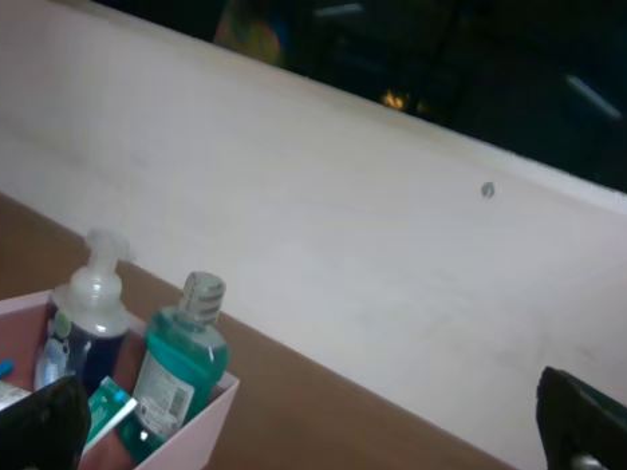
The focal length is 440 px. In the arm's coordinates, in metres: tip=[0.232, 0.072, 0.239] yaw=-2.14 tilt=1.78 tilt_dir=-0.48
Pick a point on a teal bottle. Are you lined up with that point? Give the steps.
Teal bottle: at (184, 367)
Where the gripper would land if lowered straight down: below the image
Error right in the image ≈ -0.042 m
Error up in the image ≈ 0.222 m
Image right, in the arm's axes = (cos(yaw), sin(yaw)) = (cos(-2.14), sin(-2.14)) = (-0.539, -0.842)
Image up, in the arm's axes = (-sin(yaw), cos(yaw)) = (0.842, -0.539)
Move = error right × image right + error up × image up = -0.042 × (-0.539, -0.842) + 0.222 × (0.842, -0.539) = (0.210, -0.084) m
New position = tip + move = (0.232, 0.072) + (0.210, -0.084) = (0.442, -0.012) m
Distance to move = √(0.210² + (-0.084)²) = 0.226 m
Lined up (within 0.02 m)? 0.226 ≥ 0.02, so no
